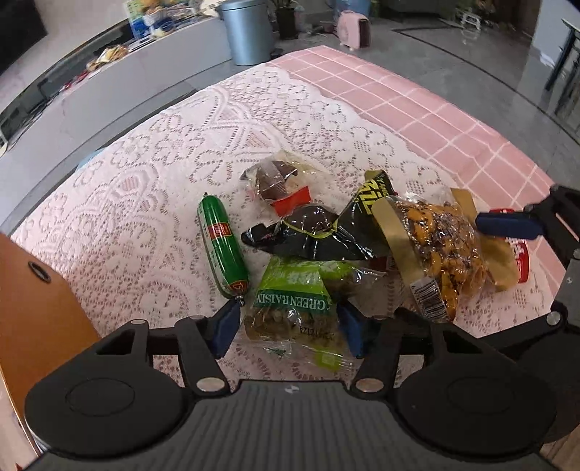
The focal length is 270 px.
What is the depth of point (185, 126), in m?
0.280
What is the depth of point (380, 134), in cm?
23.9
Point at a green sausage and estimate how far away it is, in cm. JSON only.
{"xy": [222, 249], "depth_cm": 17.0}
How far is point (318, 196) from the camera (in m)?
0.203
